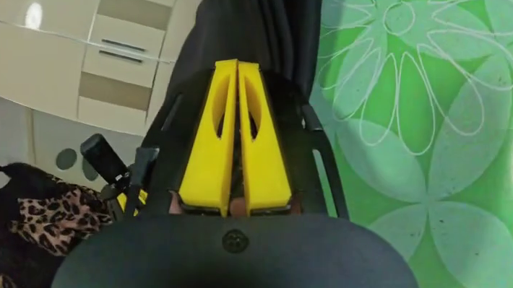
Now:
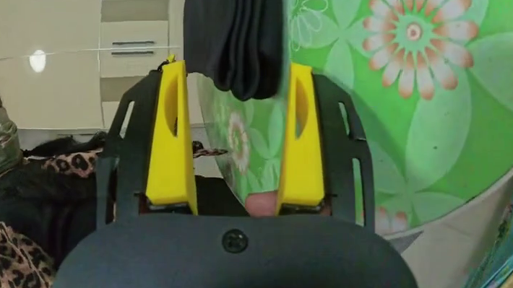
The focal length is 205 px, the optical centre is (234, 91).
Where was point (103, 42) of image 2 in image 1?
[93, 36]
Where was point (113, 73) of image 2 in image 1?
[97, 70]
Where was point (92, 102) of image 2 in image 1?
[69, 94]
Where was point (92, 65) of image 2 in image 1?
[77, 56]
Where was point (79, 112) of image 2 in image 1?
[56, 98]
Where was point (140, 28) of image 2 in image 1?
[135, 32]
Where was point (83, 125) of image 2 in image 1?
[56, 112]
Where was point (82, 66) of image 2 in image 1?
[68, 53]
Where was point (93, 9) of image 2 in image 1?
out of view
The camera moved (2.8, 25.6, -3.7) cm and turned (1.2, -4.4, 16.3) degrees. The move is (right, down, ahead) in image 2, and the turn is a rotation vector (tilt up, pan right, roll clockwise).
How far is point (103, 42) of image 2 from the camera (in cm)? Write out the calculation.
In image 1: (93, 36)
Lens distortion: too large to triangulate
Estimated depth ≈ 122.0 cm
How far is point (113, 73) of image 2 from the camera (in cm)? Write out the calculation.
In image 1: (97, 70)
Lens distortion: too large to triangulate
Estimated depth ≈ 126.4 cm
